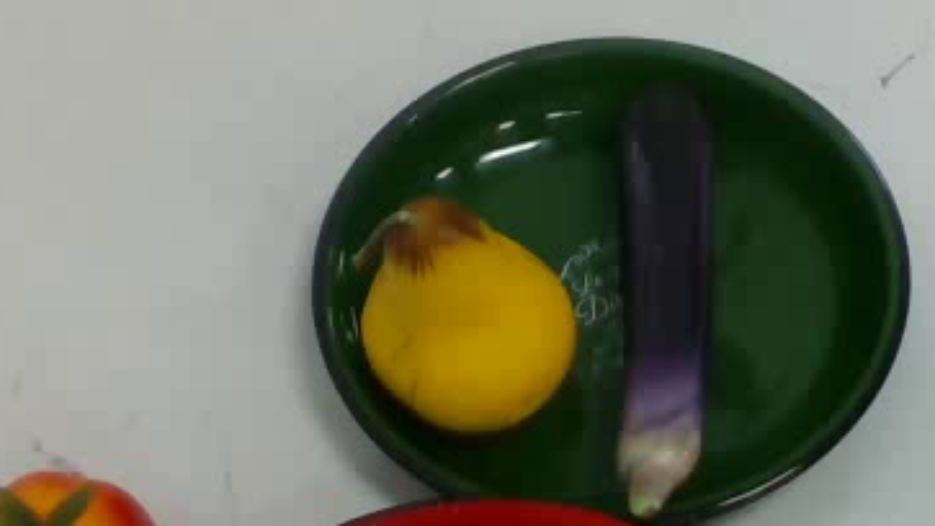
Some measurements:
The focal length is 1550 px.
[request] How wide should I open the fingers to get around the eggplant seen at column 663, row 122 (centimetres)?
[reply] About 3.1 centimetres
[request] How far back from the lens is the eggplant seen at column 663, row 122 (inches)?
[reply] About 23.9 inches
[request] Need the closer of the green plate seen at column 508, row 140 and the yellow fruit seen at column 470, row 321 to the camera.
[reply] The yellow fruit
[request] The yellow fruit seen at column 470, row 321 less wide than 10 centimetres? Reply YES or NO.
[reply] YES
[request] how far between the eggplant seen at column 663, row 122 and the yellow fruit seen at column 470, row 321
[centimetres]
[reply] About 13.6 centimetres
